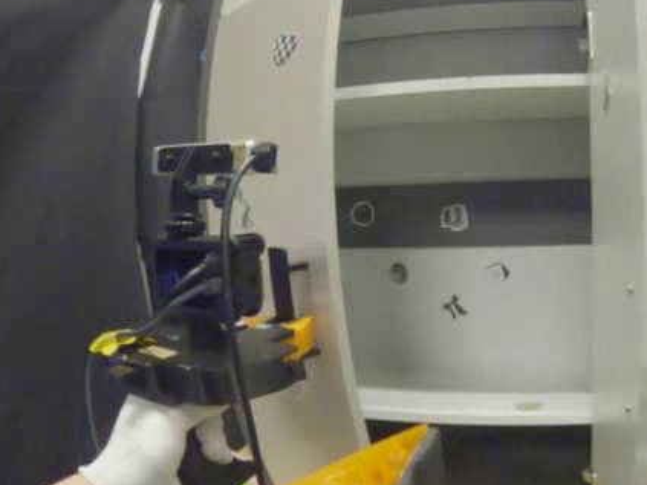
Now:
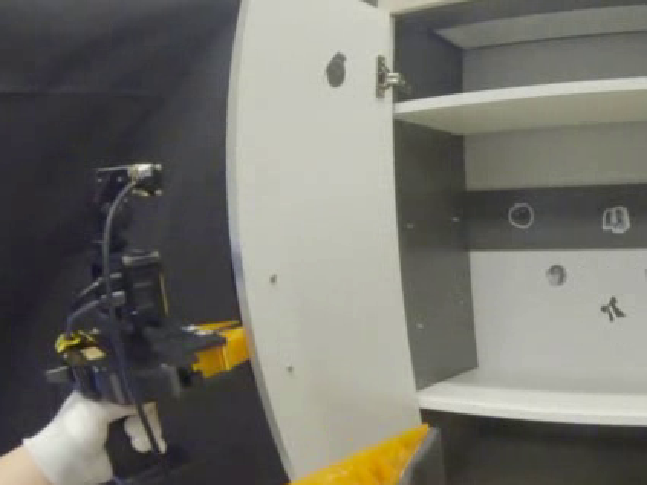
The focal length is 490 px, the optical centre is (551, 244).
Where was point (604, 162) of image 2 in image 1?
[442, 161]
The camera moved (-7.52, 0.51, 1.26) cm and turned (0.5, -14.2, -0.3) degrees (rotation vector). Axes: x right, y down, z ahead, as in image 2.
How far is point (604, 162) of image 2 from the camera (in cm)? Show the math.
In image 1: (442, 161)
Lens distortion: too large to triangulate
Depth ≈ 87.0 cm
